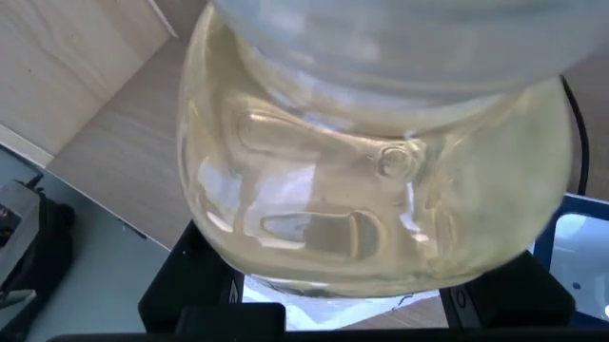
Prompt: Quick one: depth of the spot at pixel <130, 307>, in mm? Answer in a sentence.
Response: The spot at pixel <130, 307> is at a depth of 1115 millimetres.

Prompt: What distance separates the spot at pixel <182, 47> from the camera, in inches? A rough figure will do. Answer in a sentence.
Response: The spot at pixel <182, 47> has a depth from the camera of 22 inches.

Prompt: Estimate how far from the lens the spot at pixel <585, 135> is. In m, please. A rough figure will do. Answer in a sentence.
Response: From the viewpoint of this photo, the spot at pixel <585, 135> is 0.29 metres away.

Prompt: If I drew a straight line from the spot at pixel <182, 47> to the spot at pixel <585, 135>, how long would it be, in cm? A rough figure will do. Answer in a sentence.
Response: The straight-line distance between the spot at pixel <182, 47> and the spot at pixel <585, 135> is 59 centimetres.

